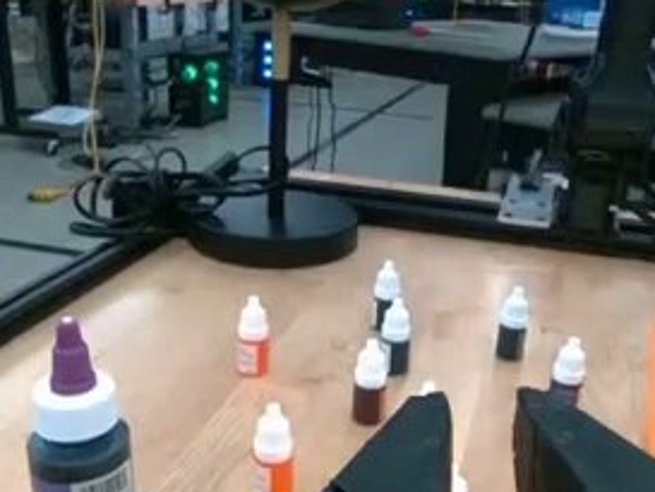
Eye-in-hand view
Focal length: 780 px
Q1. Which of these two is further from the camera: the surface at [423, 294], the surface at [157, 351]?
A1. the surface at [423, 294]

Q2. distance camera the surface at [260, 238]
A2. ~65.5 centimetres

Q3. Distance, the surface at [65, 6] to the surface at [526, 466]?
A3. ~472.5 centimetres

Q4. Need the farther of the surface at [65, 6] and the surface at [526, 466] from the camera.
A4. the surface at [65, 6]

